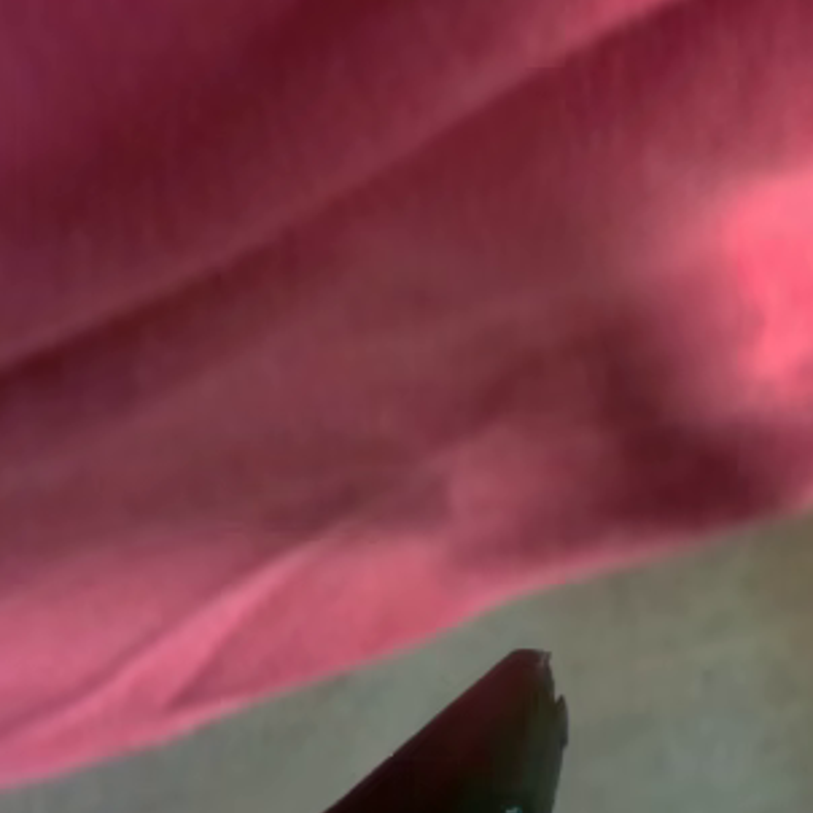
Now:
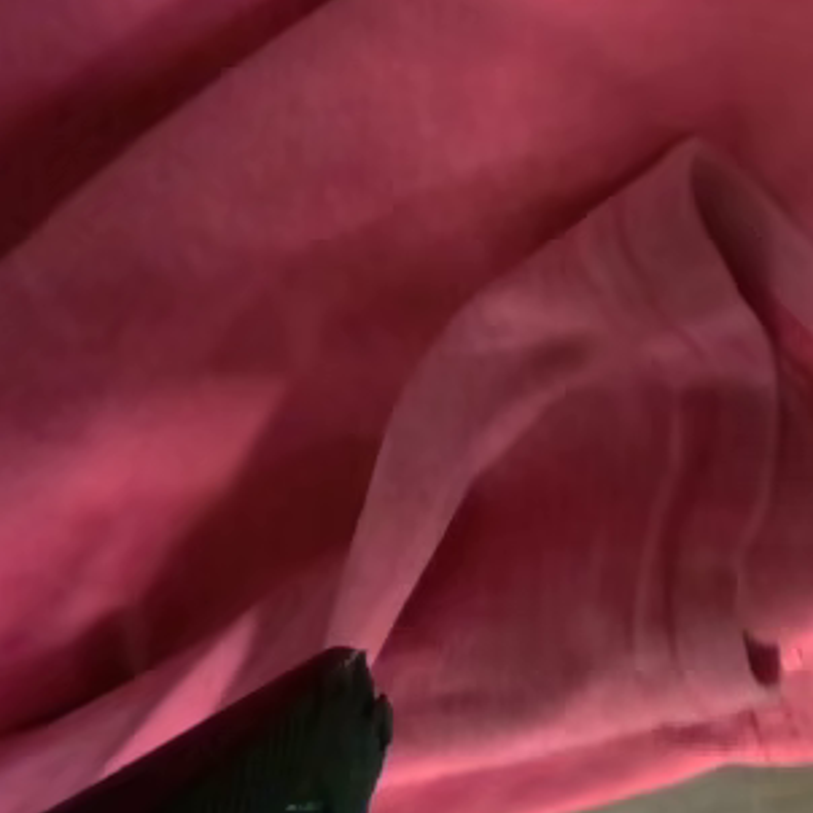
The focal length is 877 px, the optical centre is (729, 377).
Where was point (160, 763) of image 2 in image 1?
on the gripper
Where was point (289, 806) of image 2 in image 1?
on the gripper
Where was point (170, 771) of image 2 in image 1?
on the gripper
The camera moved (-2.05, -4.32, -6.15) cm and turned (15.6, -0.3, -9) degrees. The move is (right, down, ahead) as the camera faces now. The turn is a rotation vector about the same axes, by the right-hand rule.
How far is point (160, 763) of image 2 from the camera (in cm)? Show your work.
Same point in image 1: it moves with the camera, so can't triangulate
Estimated depth ≈ 6.6 cm
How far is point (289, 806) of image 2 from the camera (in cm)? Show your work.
Same point in image 1: it moves with the camera, so can't triangulate
Estimated depth ≈ 7.6 cm
